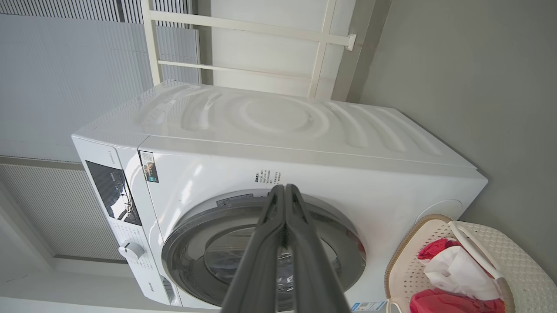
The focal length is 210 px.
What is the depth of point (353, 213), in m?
0.474
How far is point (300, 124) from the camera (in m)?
0.511
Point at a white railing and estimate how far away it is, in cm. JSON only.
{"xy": [300, 35], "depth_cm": 104.1}
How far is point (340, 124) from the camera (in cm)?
53.5
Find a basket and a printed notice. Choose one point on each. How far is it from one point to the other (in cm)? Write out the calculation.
Basket: at (405, 268), depth ≈ 51.6 cm
Printed notice: at (267, 176), depth ≈ 42.3 cm
Offset in the image plane ≈ 40.7 cm
Depth offset = 51.6 - 42.3 = 9.3 cm
Straight-line distance = √(offset in the image plane² + depth offset²) = √(40.7² + 9.3²) = 41.7 cm
